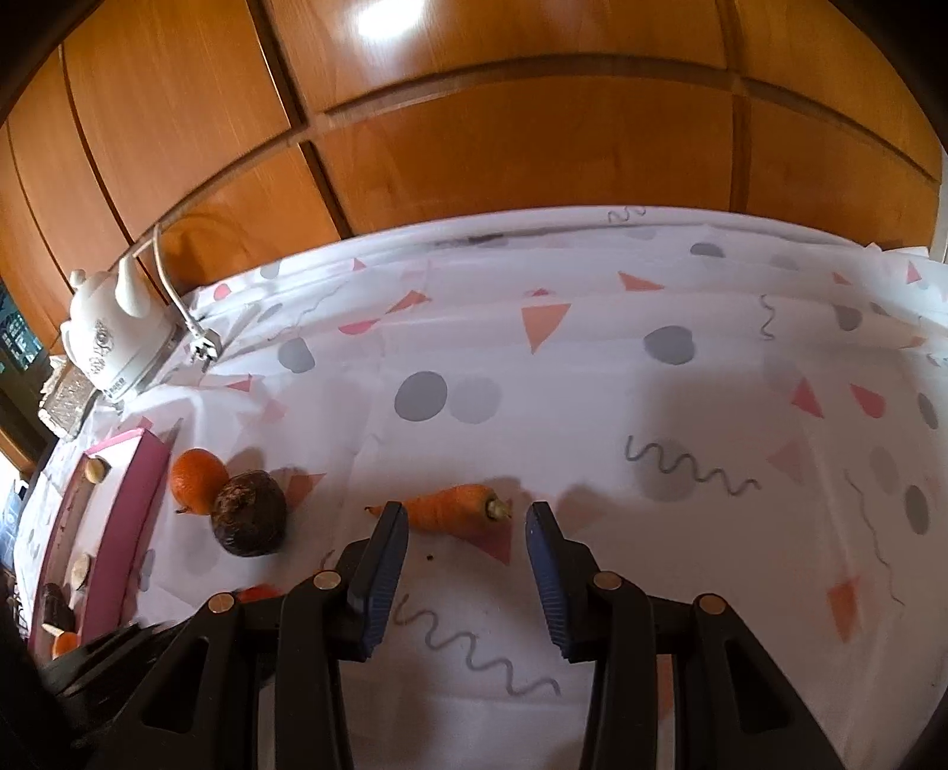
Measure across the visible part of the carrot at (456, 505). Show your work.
True size ≈ 2.0 cm
Edge pixels: (451, 488), (465, 537)
Apparent size = sqrt((465 - 451)^2 + (537 - 488)^2) = 51 px
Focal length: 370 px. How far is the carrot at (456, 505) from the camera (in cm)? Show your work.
Distance = focal length * true size / apparent size = 370 * 2.0 / 51 = 14.5 cm
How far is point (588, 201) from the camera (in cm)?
26.2
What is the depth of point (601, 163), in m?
0.233
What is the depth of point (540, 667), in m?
0.101
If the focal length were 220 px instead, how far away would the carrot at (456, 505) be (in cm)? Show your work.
Distance = focal length * true size / apparent size = 220 * 2.0 / 51 = 8.6 cm
